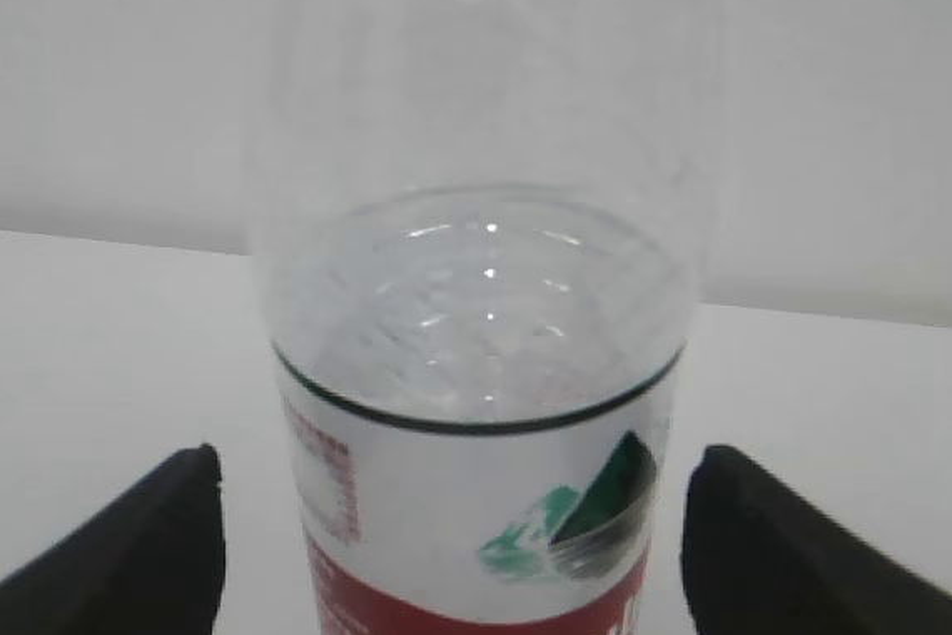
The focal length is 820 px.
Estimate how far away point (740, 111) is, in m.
0.315
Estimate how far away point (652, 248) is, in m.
0.354
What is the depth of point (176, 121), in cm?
36.8
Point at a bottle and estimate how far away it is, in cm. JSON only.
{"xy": [483, 144], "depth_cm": 33.8}
